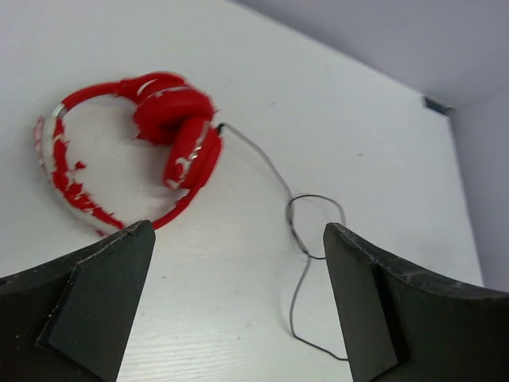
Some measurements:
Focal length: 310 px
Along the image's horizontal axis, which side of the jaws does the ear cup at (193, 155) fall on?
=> left
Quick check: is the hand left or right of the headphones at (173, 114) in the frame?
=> right
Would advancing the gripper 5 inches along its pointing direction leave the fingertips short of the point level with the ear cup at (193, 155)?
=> Yep.
